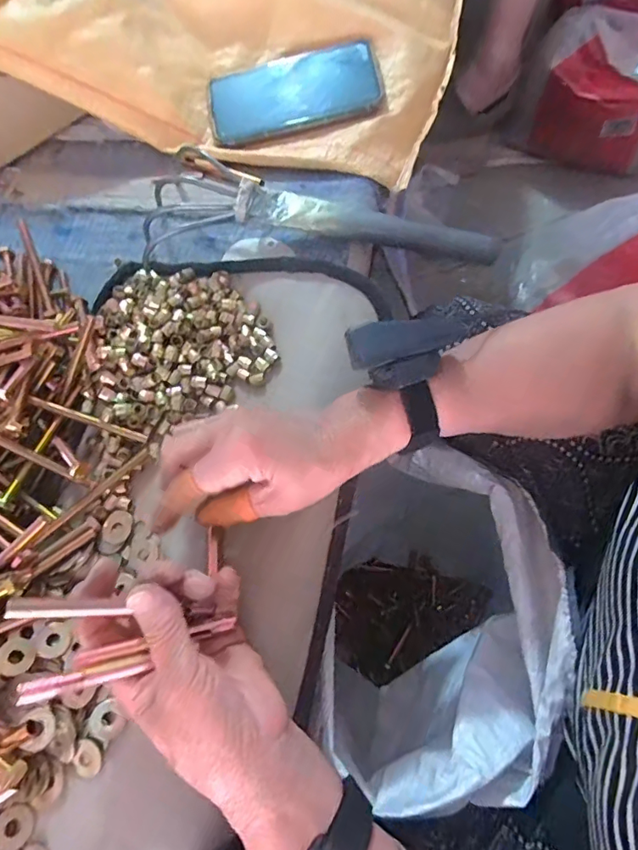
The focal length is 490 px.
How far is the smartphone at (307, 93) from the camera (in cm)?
45.8
